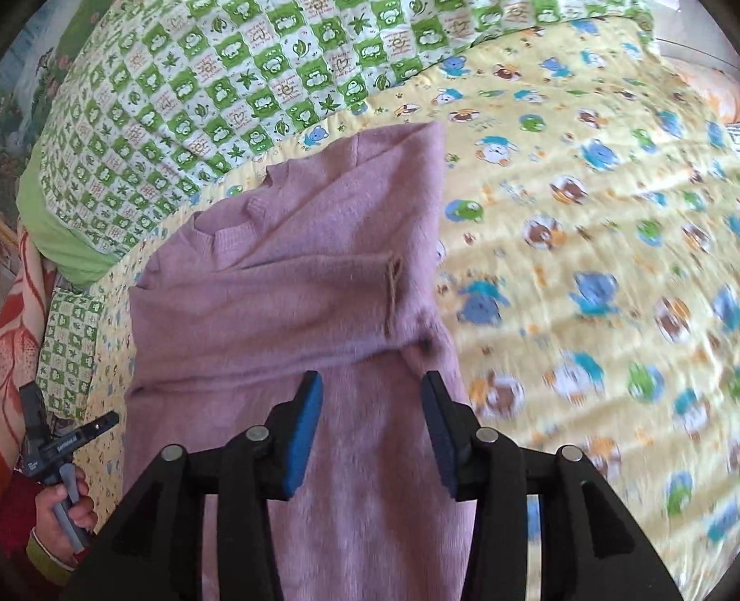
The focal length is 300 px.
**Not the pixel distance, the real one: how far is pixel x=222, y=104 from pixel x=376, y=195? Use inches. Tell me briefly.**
From pixel x=222, y=104 to pixel x=376, y=195 it is 11 in.

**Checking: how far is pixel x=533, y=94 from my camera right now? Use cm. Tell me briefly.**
The z-distance from the camera to pixel x=533, y=94 is 21 cm.

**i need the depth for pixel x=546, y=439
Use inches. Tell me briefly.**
From the lens, pixel x=546, y=439 is about 5 in away.

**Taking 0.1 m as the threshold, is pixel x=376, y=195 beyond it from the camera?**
Yes

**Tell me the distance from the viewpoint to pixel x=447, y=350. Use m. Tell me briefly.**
Measured from the camera, pixel x=447, y=350 is 0.17 m away.

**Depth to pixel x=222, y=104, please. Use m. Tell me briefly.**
Relative to the camera, pixel x=222, y=104 sits at a depth of 0.30 m.

